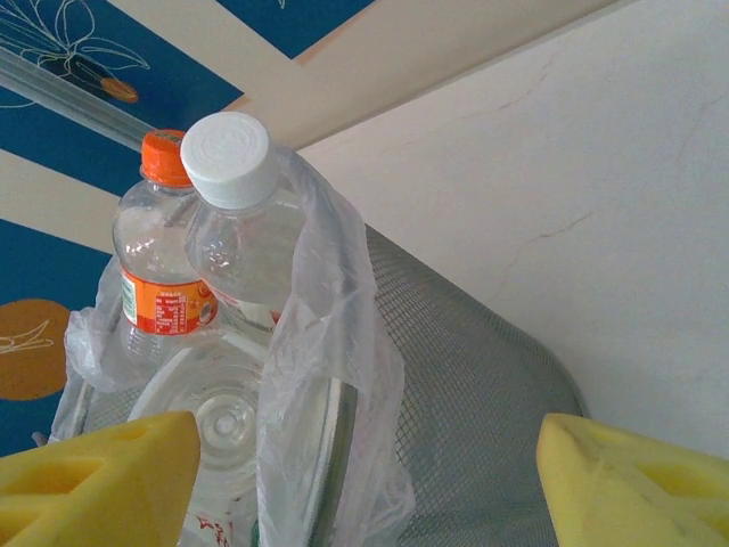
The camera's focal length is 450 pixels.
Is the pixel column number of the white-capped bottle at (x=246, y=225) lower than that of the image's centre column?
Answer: Yes
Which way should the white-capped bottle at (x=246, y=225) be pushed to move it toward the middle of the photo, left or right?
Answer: Right
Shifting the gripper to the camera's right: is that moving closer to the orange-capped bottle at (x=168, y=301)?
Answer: No
